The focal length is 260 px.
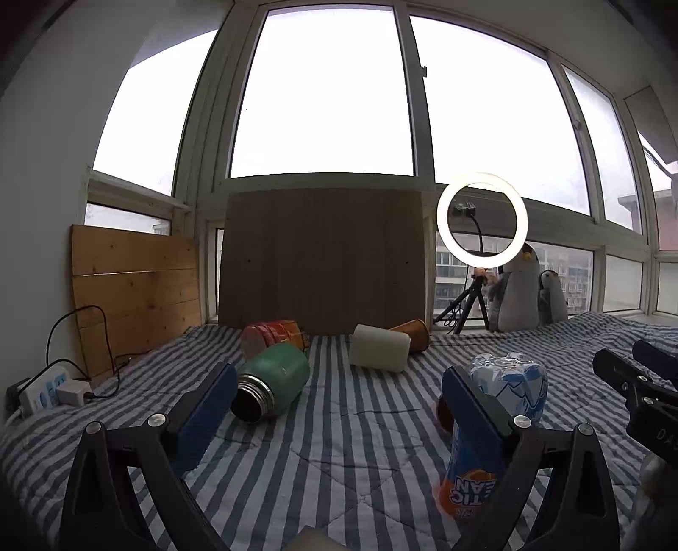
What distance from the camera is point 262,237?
0.67 metres

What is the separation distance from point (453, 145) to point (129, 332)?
40.98 inches

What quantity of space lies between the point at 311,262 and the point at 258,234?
0.545ft

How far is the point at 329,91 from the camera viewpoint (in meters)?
0.70

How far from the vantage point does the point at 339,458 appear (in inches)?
8.39

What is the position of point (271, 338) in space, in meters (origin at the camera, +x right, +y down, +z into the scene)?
(-0.109, 0.079, 0.400)

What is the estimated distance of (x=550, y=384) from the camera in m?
0.31

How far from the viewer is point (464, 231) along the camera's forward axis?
673mm

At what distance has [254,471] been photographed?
0.604 ft

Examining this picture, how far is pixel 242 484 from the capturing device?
163 millimetres

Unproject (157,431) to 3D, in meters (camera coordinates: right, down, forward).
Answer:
(-0.055, 0.043, 0.055)

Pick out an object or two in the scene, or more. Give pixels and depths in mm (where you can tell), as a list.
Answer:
- green steel flask (271, 381): 272 mm
- white cup (379, 348): 423 mm
- red-orange cup (273, 336)
- power strip (46, 390)
- ring light (482, 220)
- wooden panel (136, 296): 442 mm

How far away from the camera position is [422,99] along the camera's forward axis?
679 mm

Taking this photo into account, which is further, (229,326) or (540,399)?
(229,326)

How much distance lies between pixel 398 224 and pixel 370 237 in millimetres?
85

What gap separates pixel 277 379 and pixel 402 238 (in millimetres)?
506

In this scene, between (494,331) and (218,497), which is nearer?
(218,497)
